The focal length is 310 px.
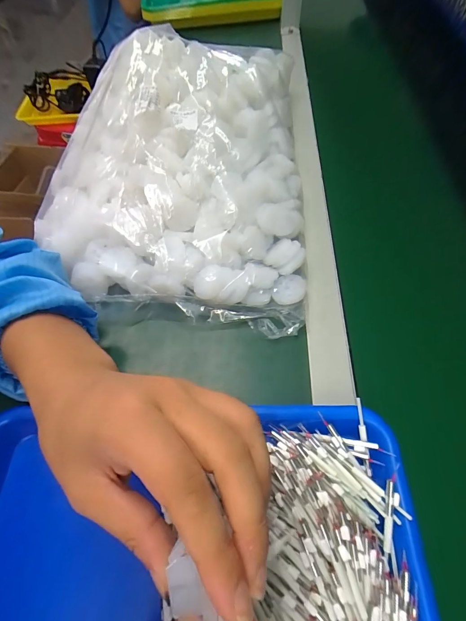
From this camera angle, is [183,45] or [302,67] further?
[302,67]

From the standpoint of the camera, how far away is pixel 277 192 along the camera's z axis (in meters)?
0.369

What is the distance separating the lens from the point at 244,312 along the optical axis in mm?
316

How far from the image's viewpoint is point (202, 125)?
0.362 meters

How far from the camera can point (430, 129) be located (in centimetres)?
85.0

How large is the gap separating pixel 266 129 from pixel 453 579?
844mm

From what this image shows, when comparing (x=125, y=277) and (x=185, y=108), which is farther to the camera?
(x=185, y=108)

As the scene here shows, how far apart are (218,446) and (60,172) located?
1.254 ft

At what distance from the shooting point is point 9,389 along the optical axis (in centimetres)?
24.9

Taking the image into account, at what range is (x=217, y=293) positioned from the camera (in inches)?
12.29

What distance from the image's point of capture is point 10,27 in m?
1.909

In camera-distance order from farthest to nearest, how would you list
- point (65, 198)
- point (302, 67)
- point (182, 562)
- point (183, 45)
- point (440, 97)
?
point (440, 97) → point (302, 67) → point (183, 45) → point (65, 198) → point (182, 562)

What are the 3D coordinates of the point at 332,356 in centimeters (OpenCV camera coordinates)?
(10.0, 4.7, 31.0)

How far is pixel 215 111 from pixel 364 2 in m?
1.348

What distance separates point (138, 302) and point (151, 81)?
10.52 inches

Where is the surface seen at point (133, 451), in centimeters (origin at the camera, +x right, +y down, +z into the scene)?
(-4.3, 6.1, 13.4)

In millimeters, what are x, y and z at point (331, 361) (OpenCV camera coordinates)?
(100, 52, 311)

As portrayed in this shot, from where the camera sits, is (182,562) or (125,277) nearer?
(182,562)

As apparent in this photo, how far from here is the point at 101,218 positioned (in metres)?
0.324

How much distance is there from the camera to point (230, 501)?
5.30 inches

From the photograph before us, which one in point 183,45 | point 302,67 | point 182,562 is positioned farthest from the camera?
point 302,67

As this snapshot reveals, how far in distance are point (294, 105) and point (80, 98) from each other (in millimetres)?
601

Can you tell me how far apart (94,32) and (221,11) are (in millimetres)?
351
